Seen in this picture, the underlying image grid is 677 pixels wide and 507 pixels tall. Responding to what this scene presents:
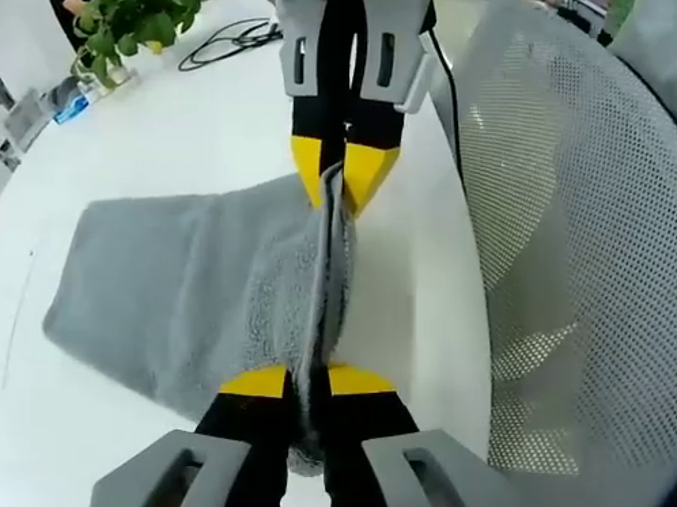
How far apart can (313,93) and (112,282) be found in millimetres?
239

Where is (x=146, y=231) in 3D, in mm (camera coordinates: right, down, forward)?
(-180, -18, 227)

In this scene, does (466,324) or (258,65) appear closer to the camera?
(466,324)

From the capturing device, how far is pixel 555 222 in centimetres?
17.0

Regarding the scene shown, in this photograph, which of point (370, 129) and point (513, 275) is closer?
point (370, 129)

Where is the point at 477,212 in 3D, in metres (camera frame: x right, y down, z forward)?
(0.124, -0.034, 0.233)

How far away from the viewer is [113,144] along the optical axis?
349mm

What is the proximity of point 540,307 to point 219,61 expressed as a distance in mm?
620

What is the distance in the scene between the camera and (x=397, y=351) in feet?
0.602

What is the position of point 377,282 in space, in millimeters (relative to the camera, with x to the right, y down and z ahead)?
(28, 21, 208)

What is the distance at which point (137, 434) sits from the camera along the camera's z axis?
0.157 m

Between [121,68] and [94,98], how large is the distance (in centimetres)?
12.1

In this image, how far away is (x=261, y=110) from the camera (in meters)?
0.323

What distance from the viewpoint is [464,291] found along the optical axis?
19.8 cm

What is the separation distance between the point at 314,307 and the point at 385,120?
0.088 meters

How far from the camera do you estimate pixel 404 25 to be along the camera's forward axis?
92mm

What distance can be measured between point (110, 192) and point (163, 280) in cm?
20.8

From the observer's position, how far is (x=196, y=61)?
45.7 centimetres

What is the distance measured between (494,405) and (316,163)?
0.202 meters

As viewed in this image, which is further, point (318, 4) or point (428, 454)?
point (318, 4)

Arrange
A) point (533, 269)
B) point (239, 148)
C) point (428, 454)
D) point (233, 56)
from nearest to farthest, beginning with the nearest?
point (428, 454) → point (533, 269) → point (239, 148) → point (233, 56)

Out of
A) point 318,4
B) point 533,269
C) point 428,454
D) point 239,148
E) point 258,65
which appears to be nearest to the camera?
point 428,454

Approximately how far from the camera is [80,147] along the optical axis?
1.238 ft
